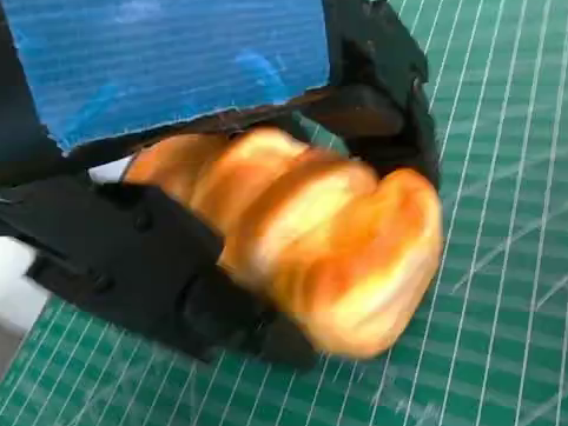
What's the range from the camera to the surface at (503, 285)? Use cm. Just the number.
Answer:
14.2
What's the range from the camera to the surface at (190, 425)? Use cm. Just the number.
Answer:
15.9
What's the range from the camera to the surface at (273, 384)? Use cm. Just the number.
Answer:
15.5
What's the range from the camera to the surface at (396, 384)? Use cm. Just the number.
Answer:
14.0
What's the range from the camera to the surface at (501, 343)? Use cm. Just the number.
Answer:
13.4
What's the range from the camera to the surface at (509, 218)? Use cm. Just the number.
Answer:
15.3
